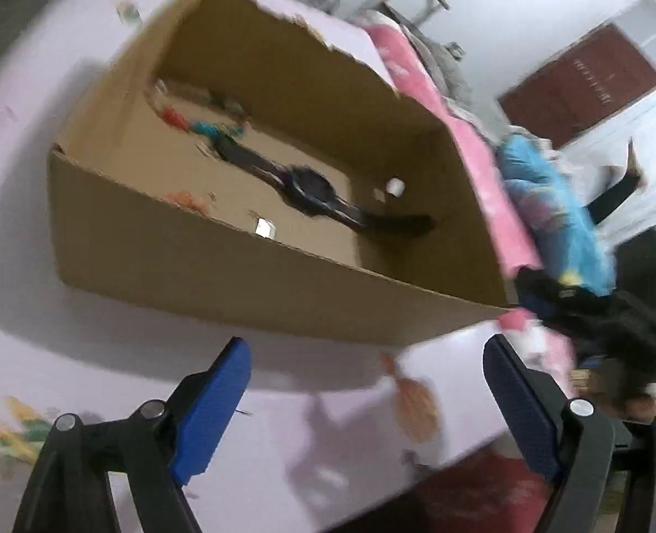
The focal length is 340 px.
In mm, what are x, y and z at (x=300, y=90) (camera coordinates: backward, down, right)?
(-289, -164, -29)

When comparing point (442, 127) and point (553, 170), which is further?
point (553, 170)

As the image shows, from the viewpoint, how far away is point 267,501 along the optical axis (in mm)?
170

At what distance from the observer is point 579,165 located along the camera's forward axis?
6.920 ft

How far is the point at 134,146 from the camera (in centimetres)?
21.2

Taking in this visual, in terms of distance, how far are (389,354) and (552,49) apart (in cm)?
329.7

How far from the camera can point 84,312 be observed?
0.153 metres

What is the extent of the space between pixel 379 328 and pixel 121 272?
17.3cm

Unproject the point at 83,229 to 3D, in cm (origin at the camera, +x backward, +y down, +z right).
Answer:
(-11.3, -1.3, -10.1)

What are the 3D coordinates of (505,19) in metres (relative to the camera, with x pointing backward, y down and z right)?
(-1.797, -1.870, 1.276)

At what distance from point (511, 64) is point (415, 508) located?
3186 millimetres

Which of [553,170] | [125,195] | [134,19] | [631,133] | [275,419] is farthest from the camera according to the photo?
[631,133]

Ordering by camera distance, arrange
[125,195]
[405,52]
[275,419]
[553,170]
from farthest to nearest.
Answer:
[553,170]
[405,52]
[275,419]
[125,195]

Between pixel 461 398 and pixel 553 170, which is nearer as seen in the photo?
pixel 461 398

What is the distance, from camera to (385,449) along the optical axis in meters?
0.242

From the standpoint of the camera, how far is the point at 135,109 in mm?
219

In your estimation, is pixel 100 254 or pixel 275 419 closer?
pixel 100 254

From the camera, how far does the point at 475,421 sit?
32.3cm

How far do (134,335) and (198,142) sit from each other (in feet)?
0.533

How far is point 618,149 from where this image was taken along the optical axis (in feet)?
6.000

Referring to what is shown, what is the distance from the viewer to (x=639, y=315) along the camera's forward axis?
147 mm

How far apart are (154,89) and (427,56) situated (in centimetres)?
72.4

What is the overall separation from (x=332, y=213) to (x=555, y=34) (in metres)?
3.154
